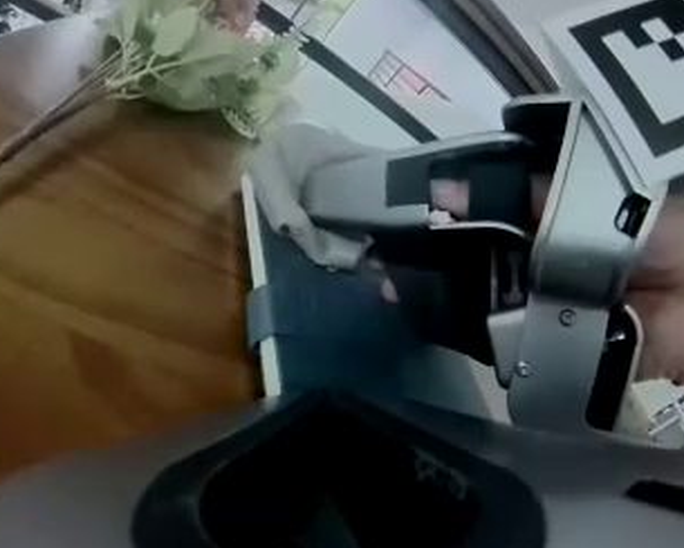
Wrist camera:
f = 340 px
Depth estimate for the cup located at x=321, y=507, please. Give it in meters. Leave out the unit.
not found
Farther one, the surface at x=263, y=441 or the notebook located at x=339, y=324?
notebook located at x=339, y=324
